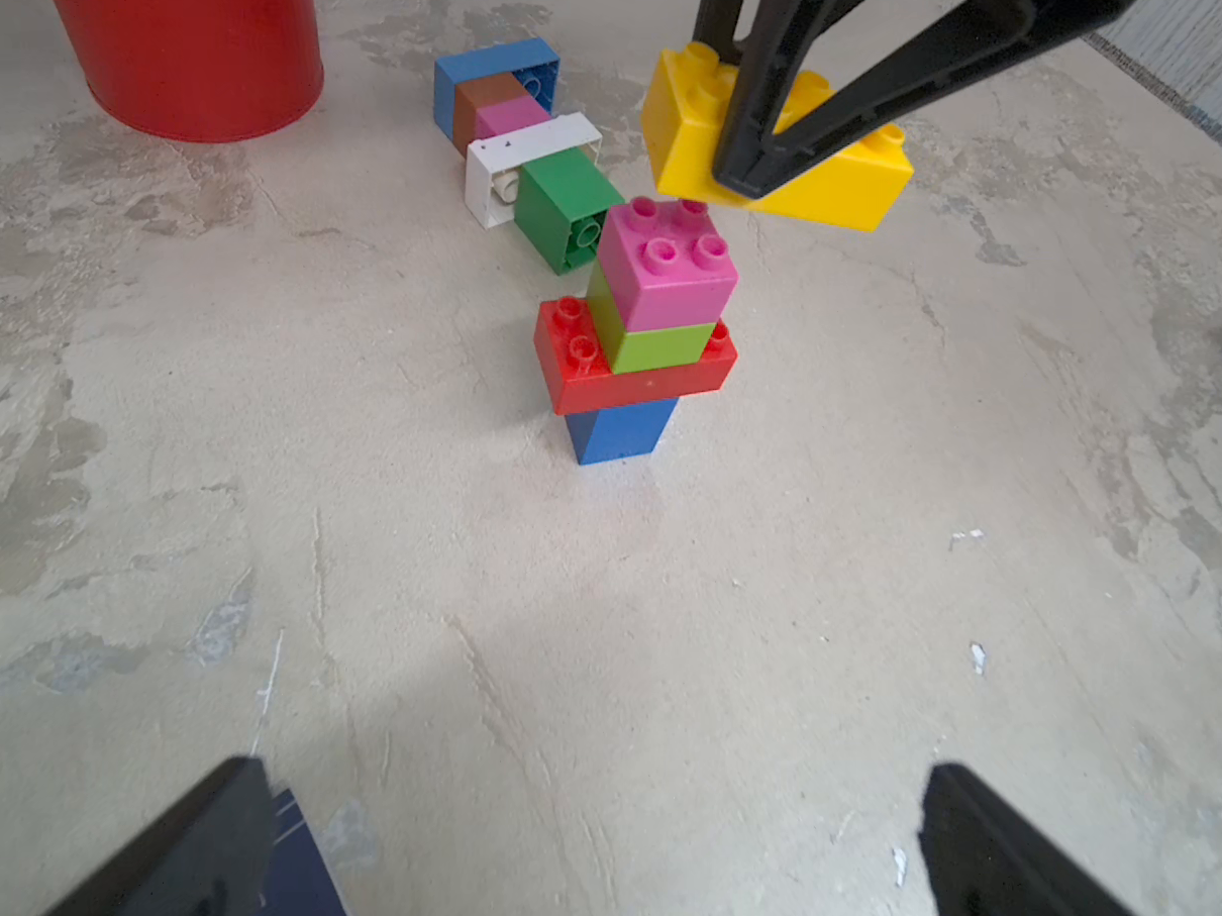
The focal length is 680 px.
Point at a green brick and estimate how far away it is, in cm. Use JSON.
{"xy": [565, 199], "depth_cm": 29.0}
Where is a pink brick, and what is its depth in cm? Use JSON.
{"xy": [666, 255], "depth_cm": 18.4}
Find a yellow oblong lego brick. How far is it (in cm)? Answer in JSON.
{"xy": [847, 191], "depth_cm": 17.1}
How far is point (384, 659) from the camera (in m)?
0.212
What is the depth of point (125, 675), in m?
0.196
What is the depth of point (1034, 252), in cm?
40.0
